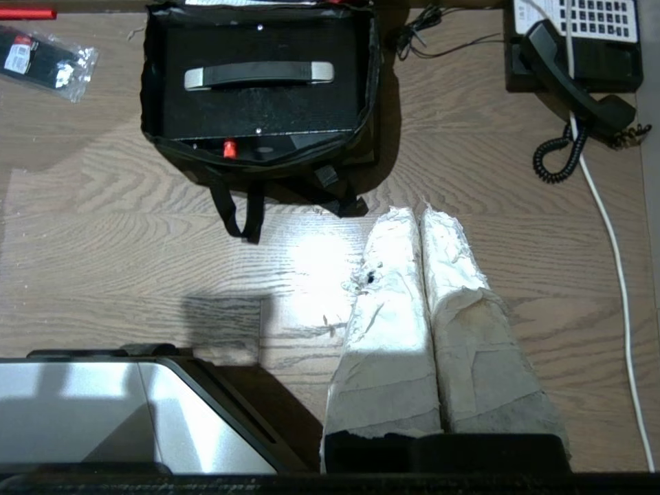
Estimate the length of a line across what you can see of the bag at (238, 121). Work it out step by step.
Physical span ~ 30.6 cm
Endpoints: (141, 121), (376, 121)
Span in the image = 376 - 141 = 235 px
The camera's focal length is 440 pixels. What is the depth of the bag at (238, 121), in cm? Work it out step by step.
Depth = focal length * physical span / span in the image = 440 * 30.6 / 235 = 57.3 cm
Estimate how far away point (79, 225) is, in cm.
72.0
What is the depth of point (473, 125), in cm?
73.6
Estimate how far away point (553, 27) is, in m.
0.657
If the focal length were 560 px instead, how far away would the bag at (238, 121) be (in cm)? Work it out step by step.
Depth = focal length * physical span / span in the image = 560 * 30.6 / 235 = 72.9 cm
